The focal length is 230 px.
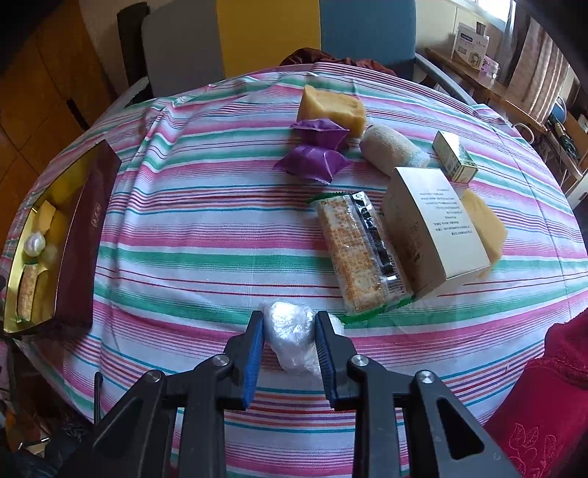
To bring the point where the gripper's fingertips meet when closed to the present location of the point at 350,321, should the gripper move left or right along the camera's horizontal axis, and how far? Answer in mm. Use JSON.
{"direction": "right", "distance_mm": 44}

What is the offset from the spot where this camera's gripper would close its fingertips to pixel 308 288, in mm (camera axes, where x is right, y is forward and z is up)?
(14, 40, 13)

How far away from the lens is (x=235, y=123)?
0.271 m

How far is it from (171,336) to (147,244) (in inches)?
3.85

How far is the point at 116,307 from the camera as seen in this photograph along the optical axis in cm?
16.4

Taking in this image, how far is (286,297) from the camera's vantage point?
168 mm

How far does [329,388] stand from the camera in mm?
71

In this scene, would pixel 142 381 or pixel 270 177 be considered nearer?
pixel 142 381

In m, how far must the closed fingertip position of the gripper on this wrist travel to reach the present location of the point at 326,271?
0.060

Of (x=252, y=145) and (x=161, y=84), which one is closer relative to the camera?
(x=252, y=145)

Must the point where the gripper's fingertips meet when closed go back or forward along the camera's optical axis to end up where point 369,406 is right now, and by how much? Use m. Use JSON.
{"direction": "back", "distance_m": 0.076}

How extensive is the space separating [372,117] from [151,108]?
41.4 centimetres

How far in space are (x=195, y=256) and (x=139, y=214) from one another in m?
0.103

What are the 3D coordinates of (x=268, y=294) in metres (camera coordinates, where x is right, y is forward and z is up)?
(-0.015, 0.169, -0.029)

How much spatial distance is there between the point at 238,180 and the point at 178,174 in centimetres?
8.3

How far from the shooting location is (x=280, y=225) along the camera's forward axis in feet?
0.638

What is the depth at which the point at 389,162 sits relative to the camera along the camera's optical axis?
0.192 metres

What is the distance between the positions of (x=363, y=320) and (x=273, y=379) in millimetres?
77

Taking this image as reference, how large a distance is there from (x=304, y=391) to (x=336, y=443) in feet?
0.160

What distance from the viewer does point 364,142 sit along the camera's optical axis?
0.205 m

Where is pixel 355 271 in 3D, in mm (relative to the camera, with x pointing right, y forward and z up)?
(47, 155, -10)

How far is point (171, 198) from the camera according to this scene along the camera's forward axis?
217 millimetres

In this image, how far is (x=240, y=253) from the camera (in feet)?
0.607

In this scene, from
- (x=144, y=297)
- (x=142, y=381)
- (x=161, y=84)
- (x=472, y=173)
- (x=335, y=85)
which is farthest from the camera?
(x=161, y=84)

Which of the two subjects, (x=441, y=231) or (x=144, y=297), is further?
(x=144, y=297)

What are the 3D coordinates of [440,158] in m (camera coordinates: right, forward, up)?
(0.203, 0.231, 0.131)

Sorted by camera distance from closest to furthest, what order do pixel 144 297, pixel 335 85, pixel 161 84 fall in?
pixel 144 297 < pixel 335 85 < pixel 161 84
